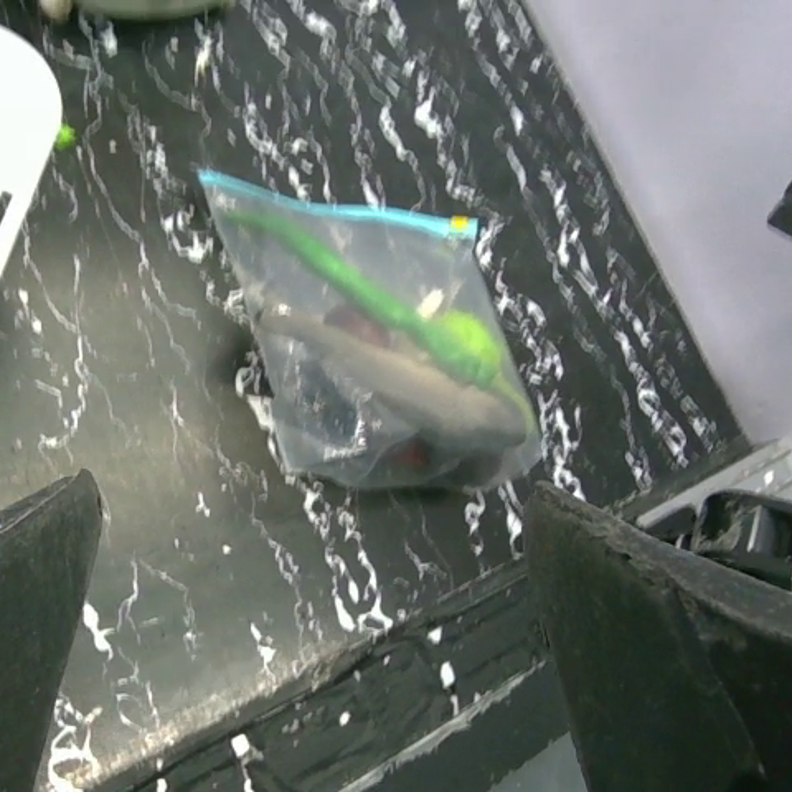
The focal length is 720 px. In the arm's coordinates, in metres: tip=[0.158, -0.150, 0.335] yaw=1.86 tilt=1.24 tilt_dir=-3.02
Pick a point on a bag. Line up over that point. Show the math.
Bag: pixel (400, 400)
Going straight down, the gripper lands at: (76, 590)
Error right in the image ≈ 0.185 m
Error up in the image ≈ 0.128 m
Image right, in the arm's axes = (cos(yaw), sin(yaw)) = (cos(1.86), sin(1.86)) = (-0.285, 0.958)
Image up, in the arm's axes = (-sin(yaw), cos(yaw)) = (-0.958, -0.285)
Move = error right * image right + error up * image up = 0.185 * (-0.285, 0.958) + 0.128 * (-0.958, -0.285) = (-0.175, 0.141) m
New position = tip + move = (0.158, -0.150) + (-0.175, 0.141) = (-0.017, -0.009) m
Length of the move = sqrt((-0.175)^2 + 0.141^2) = 0.225 m
Lined up before the move (within 0.02 m)? 0.225 >= 0.02, so no
